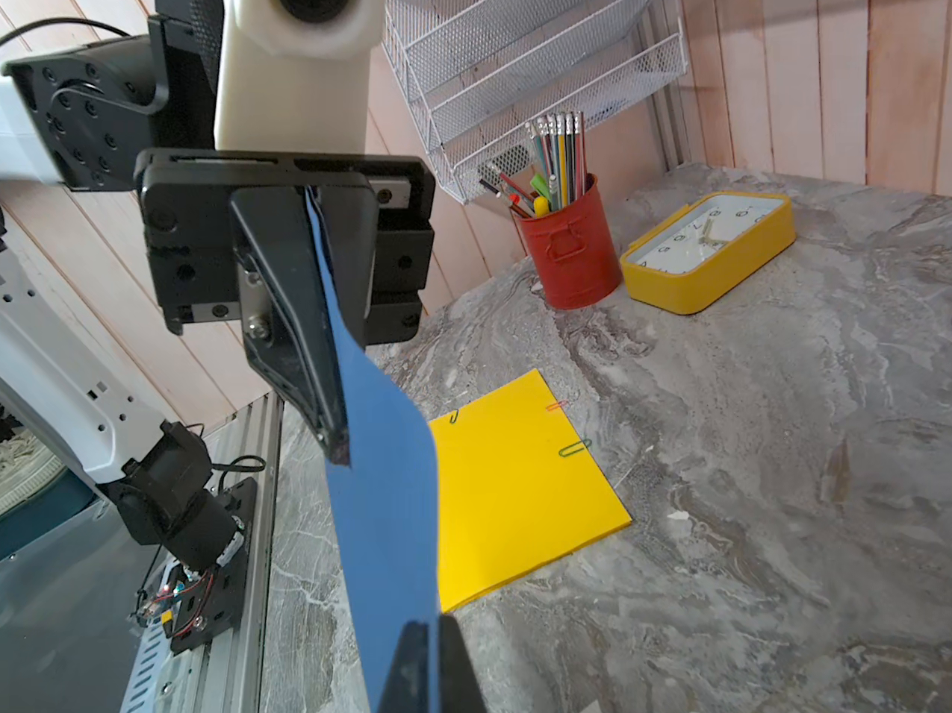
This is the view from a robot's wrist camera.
Aligning the TCP with the yellow document near [524, 491] requires a shift to the right.
The remaining forward travel before the fingers are even with the yellow document near [524, 491] is 269 mm.
